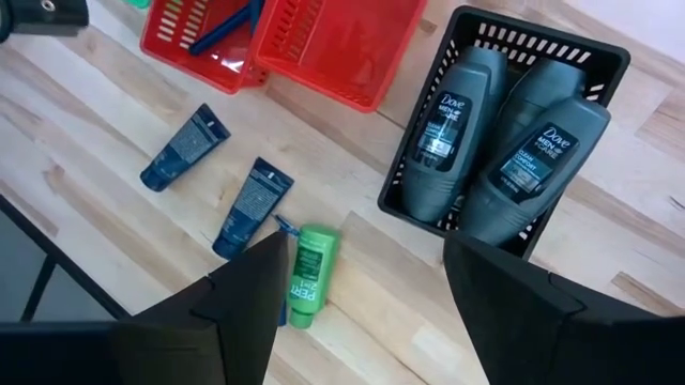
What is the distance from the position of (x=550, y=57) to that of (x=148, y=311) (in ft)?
0.922

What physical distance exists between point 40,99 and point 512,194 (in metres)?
0.545

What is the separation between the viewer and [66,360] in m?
0.035

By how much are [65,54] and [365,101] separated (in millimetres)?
386

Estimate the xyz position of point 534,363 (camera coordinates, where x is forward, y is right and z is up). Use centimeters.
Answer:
(7.3, 4.1, -3.6)

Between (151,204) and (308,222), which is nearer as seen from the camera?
(308,222)

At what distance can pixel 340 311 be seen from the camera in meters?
0.342

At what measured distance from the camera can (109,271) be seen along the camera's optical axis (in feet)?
1.405

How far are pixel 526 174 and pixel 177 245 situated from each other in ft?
1.169

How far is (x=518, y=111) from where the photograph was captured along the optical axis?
0.242m

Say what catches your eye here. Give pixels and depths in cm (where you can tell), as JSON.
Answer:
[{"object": "green tube", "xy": [310, 274], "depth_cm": 31.9}, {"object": "black basket", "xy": [394, 201], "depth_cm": 26.7}, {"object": "thin razor", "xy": [284, 227]}]

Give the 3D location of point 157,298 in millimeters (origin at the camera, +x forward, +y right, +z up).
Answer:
(409, -216, -128)

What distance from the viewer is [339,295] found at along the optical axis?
1.119ft

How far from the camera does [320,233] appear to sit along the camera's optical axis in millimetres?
317

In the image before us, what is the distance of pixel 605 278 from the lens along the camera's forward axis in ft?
0.896

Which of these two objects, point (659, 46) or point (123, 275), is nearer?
point (659, 46)

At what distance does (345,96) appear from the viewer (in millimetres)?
268

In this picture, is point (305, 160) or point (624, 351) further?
point (305, 160)
